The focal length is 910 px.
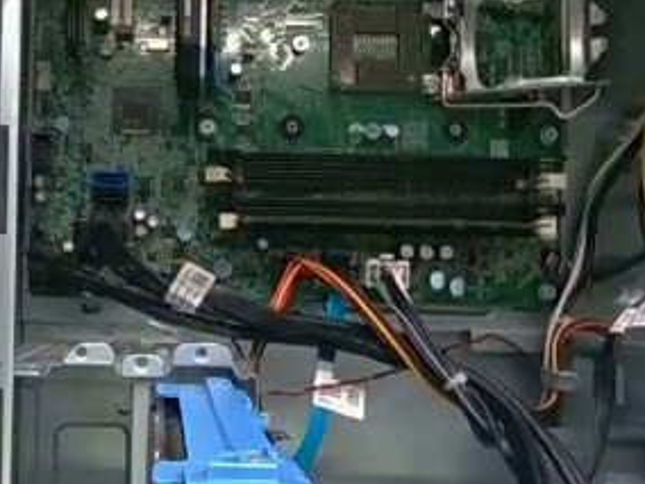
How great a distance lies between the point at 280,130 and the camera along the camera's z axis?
415 millimetres

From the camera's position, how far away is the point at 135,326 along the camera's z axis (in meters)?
0.402

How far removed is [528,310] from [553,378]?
0.038m

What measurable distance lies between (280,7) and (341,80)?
0.044 m

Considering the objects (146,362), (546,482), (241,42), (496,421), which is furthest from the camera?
(241,42)

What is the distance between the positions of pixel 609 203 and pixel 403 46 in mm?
120

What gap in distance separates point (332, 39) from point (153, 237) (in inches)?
4.79

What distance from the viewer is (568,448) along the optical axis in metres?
0.391

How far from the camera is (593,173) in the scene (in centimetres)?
44.7

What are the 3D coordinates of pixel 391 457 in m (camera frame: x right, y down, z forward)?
(0.031, 0.100, 0.428)

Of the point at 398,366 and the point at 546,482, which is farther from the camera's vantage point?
the point at 398,366

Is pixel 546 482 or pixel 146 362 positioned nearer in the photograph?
pixel 146 362

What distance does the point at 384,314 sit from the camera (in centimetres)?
39.2

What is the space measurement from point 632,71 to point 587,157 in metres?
0.063

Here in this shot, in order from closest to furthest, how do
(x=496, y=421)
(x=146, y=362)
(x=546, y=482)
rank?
(x=146, y=362)
(x=546, y=482)
(x=496, y=421)

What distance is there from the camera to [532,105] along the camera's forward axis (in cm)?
42.1

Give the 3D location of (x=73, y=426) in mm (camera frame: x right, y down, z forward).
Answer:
(-116, 86, 408)

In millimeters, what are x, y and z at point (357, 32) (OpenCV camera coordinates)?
(15, -95, 423)

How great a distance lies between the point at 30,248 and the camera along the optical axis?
38.7cm

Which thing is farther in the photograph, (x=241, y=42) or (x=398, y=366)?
(x=241, y=42)

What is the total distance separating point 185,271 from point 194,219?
0.077 meters

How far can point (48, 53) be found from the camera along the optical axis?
1.310 ft

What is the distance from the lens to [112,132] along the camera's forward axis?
0.403 metres
